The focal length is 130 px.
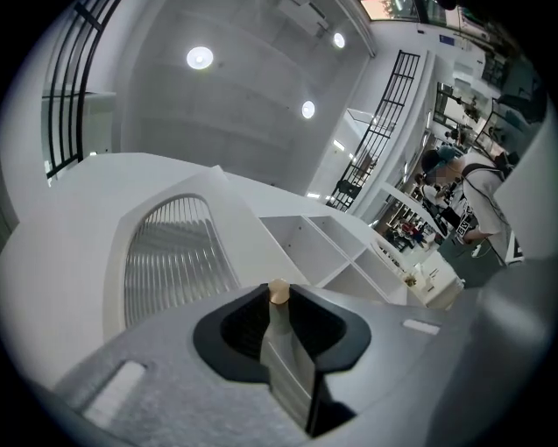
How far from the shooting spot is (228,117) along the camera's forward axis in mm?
3309

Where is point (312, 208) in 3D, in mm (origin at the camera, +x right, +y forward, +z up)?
(453, 1763, 209)

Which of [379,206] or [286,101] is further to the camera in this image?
[379,206]

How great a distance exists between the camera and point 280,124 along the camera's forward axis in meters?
4.15

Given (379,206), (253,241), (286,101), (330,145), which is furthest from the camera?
(330,145)

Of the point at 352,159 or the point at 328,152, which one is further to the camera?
the point at 328,152

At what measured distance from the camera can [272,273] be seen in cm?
12.6

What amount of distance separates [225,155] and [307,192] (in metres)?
3.84

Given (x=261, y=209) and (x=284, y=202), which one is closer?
(x=261, y=209)

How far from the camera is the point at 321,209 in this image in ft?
6.01

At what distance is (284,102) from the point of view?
3.62 meters

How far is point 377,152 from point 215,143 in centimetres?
549.8

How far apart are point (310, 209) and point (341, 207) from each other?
361.1 centimetres

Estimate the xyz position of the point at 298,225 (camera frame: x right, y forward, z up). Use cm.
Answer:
(10.2, 69.3, -1.2)

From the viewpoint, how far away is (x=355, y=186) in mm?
4252

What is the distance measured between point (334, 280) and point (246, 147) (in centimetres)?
491.4

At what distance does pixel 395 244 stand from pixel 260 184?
7.20 m

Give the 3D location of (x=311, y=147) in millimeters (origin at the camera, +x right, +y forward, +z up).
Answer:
(1371, 5051, 3205)

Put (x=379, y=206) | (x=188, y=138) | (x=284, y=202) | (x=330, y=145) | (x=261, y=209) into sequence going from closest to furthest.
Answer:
(x=261, y=209)
(x=284, y=202)
(x=188, y=138)
(x=379, y=206)
(x=330, y=145)

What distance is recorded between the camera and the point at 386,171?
10.626 feet

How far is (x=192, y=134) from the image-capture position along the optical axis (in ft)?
10.21

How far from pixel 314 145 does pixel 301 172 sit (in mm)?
1254

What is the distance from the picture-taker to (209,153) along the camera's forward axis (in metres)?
3.76
